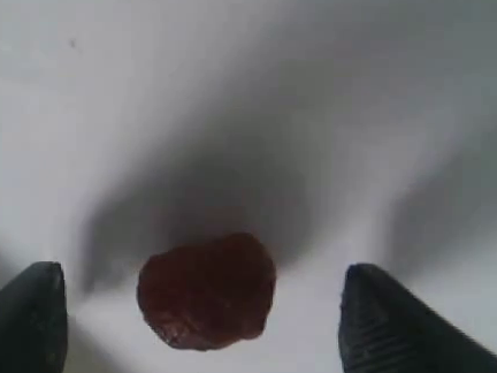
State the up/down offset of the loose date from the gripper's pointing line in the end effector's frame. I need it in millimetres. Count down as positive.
-9
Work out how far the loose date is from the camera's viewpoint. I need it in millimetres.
110
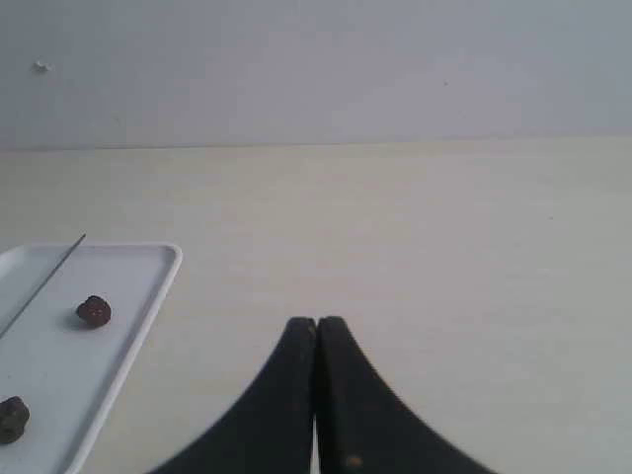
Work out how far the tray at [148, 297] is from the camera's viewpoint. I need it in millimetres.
428
